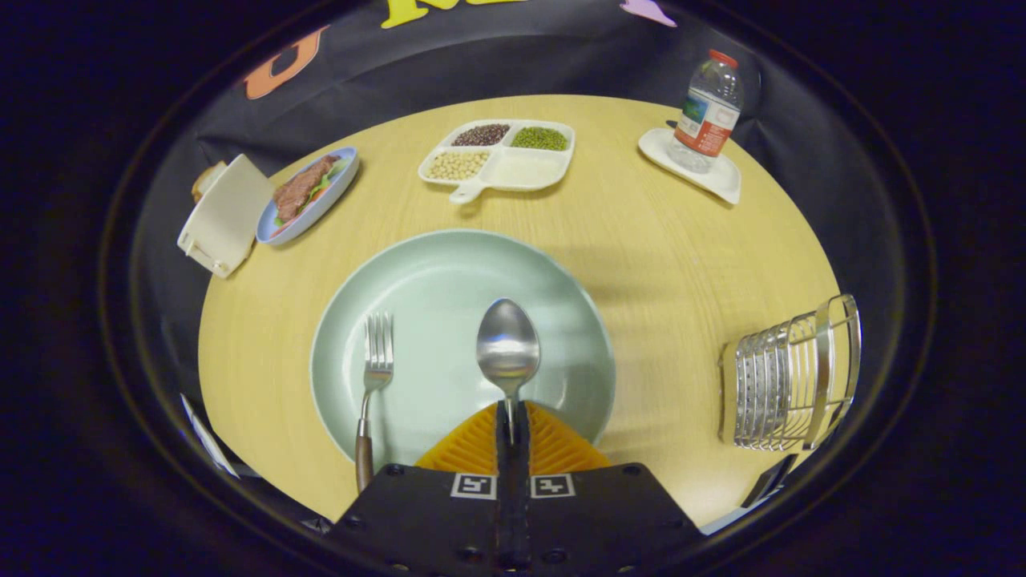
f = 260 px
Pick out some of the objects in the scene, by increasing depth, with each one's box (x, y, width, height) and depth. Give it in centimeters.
- fork with brown handle: [355, 313, 39, 178], 16.8 cm
- light green plate: [310, 230, 305, 240], 17.9 cm
- white divided plate: [418, 119, 158, 85], 23.3 cm

